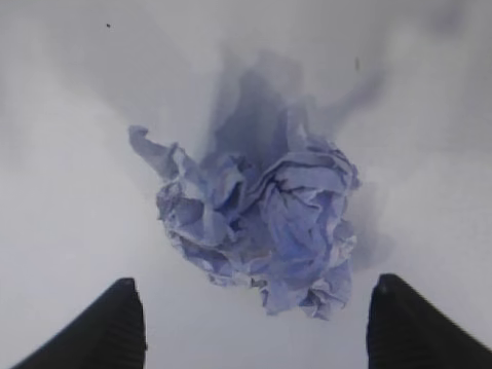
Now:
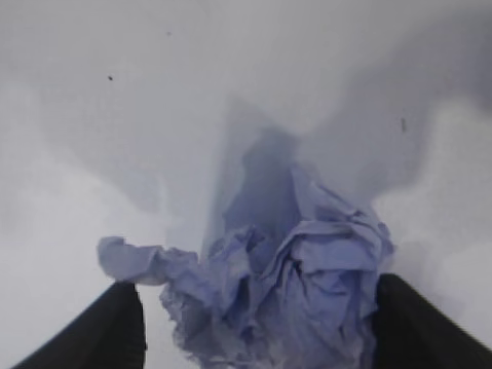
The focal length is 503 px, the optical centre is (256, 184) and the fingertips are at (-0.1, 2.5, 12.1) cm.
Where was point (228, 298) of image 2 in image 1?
[224, 195]
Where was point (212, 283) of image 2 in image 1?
[211, 183]
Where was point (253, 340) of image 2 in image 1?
[238, 230]
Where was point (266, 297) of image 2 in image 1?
[249, 207]
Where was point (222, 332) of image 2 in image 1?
[213, 221]
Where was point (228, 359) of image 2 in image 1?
[212, 244]
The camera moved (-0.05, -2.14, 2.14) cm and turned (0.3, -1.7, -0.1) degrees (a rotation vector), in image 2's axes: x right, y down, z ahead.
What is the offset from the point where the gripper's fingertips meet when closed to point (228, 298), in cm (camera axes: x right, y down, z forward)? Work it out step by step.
In image 1: (224, 195)
Lens distortion: small
Corrected for the turn = (224, 195) rotated by (-0.3, 1.7, 0.1) degrees = (239, 198)
Shift in y = 198 - 298 = -100 px
Pixels from centre = 198 - 184 = 14 px
Depth = (focal length * move down - pixels from centre * move ahead) / shift = (503 * (-2.14) - 14 * 2.14) / (-100) = (-1076.42 - 29.96) / (-100) = -1106.38 / (-100) = 11.1 cm
Right of the camera = (x - centre x) * depth / focal length = (228 - 256) * 11.1 / 503 = -0.6 cm
Down from the camera = (y - centre y) * depth / focal length = (298 - 184) * 11.1 / 503 = 2.5 cm
From the fingertips = (right, down, depth) - fingertips = (-0.6, 2.5, 11.1) - (-0.1, 2.5, 12.1) = (-0.5, 0.0, -1.0) cm
Between the fingers? yes
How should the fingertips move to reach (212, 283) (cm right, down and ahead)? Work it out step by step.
In image 1: (211, 183)
Lens distortion: small
Corrected for the turn = (211, 183) rotated by (-0.3, 1.7, 0.1) degrees = (226, 186)
Shift in y = 186 - 283 = -97 px
Pixels from centre = 186 - 184 = 2 px
Depth = (focal length * move down - pixels from centre * move ahead) / shift = (503 * (-2.14) - 2 * 2.14) / (-97) = (-1076.42 - 4.28) / (-97) = -1080.7 / (-97) = 11.1 cm
Right of the camera = (x - centre x) * depth / focal length = (212 - 256) * 11.1 / 503 = -1.0 cm
Down from the camera = (y - centre y) * depth / focal length = (283 - 184) * 11.1 / 503 = 2.2 cm
From the fingertips = (right, down, depth) - fingertips = (-1.0, 2.2, 11.1) - (-0.1, 2.5, 12.1) = (-0.9, -0.3, -1.0) cm
Between the fingers? yes
